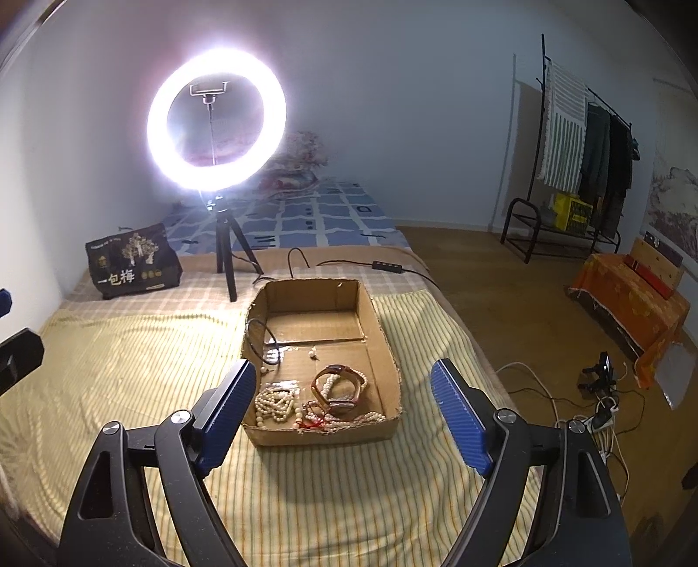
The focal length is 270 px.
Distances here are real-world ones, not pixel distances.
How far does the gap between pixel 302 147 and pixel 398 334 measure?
0.980 meters

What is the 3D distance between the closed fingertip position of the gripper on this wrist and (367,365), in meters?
0.252

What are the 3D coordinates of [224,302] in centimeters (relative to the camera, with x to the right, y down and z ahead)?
(-23.3, 2.5, 48.8)

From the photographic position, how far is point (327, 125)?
143.7 cm

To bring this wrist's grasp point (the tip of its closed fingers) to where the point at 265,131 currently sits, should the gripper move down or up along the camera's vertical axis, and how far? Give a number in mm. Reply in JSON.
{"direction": "up", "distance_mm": 310}

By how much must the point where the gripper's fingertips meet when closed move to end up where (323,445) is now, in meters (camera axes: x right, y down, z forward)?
(-0.025, 0.138, 0.138)

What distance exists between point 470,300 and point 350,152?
45.22 inches

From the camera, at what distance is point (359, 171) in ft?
5.355

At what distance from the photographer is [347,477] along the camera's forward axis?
0.770 ft

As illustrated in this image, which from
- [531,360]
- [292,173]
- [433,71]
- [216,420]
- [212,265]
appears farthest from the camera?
[433,71]

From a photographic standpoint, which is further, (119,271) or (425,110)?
(425,110)

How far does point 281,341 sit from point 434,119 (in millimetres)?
1757

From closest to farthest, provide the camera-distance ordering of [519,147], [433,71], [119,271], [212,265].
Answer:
[119,271] → [212,265] → [433,71] → [519,147]

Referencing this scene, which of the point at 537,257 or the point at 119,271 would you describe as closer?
the point at 119,271

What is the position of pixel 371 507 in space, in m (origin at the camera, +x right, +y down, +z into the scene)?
(0.028, 0.218, 0.204)

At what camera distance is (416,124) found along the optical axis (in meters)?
1.477

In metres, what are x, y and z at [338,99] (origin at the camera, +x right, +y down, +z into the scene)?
(-0.031, -1.165, 1.341)

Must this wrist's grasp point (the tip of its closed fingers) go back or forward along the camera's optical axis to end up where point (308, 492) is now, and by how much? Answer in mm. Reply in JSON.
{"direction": "forward", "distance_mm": 89}

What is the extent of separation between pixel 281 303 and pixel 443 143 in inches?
67.18

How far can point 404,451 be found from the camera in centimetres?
26.0

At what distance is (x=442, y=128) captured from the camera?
1.495 meters

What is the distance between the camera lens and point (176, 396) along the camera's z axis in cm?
29.8

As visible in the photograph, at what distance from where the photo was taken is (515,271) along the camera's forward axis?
1385mm

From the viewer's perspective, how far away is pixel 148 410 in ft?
0.880

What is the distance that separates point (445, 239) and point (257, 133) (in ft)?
5.217

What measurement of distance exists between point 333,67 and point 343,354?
166.3 cm
